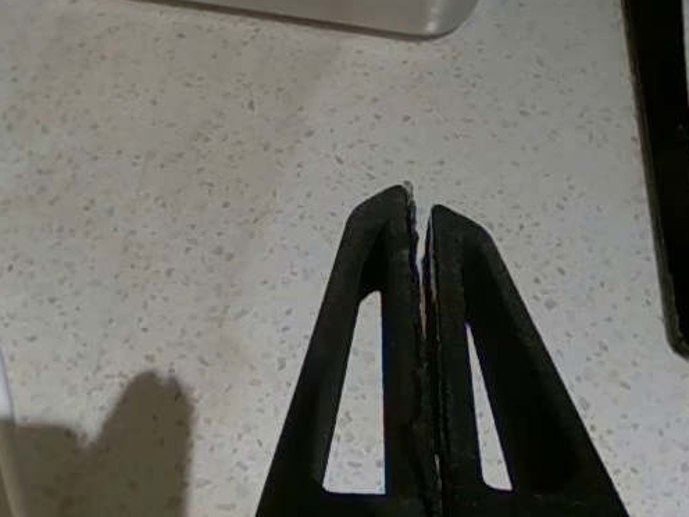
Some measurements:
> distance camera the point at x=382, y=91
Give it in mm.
It's 395 millimeters away.
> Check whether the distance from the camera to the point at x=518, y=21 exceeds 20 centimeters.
yes
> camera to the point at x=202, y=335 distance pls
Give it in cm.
That's 32.0 centimeters.
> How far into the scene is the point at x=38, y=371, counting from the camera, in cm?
Around 30.7 centimeters.
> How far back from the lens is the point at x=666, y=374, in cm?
I'd say 33.0 centimeters.
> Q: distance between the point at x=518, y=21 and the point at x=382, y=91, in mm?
~83 millimeters
